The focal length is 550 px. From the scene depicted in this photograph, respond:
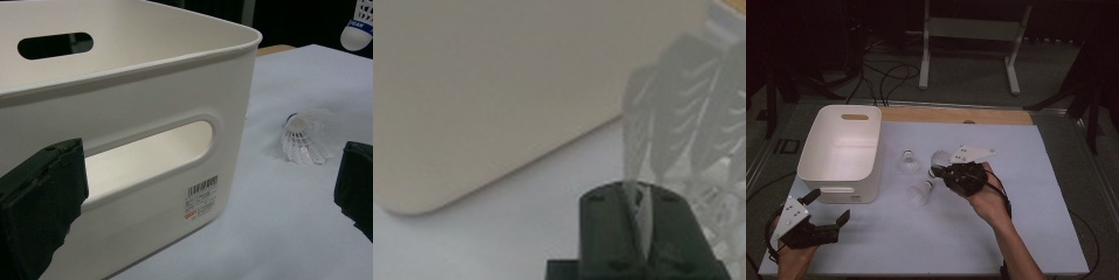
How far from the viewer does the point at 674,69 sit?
143mm

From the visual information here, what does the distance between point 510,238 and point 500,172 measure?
4.0 centimetres

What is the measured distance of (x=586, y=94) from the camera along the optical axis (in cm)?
32.1

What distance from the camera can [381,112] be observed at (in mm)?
249

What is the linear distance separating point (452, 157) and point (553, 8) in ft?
0.298

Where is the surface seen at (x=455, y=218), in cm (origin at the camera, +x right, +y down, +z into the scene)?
(-6.0, 4.5, 31.3)

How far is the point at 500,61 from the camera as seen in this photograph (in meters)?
0.265

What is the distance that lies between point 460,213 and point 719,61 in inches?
8.21

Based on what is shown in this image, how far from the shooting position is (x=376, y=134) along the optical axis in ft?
0.847

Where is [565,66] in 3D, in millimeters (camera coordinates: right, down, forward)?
(4, -37, 294)

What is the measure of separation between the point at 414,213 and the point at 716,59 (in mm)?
213

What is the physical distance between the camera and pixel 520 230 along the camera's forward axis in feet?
1.002

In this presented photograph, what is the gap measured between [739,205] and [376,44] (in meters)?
0.151

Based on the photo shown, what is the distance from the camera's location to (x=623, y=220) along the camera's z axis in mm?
96

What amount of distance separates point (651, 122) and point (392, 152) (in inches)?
6.23

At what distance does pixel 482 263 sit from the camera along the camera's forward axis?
0.953 feet

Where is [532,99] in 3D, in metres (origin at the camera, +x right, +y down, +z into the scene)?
(-0.014, -0.021, 0.296)

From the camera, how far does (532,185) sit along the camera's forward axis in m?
0.330
